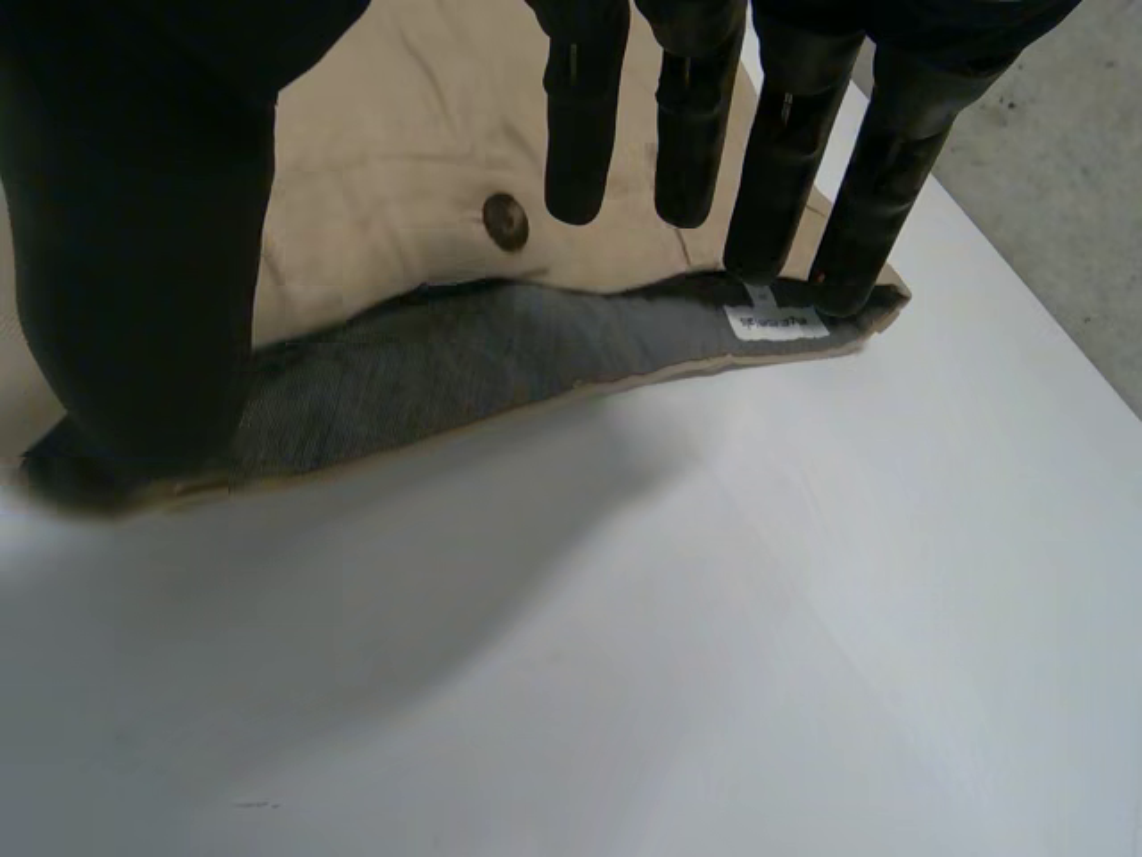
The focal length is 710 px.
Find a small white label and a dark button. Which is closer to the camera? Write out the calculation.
Small white label: pixel (762, 322), depth ≈ 30.3 cm
Dark button: pixel (505, 218), depth ≈ 22.5 cm
Compare the depths: 22.5 < 30.3
Answer: dark button
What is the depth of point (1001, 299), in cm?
54.2
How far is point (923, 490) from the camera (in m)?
0.317
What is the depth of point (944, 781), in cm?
22.8
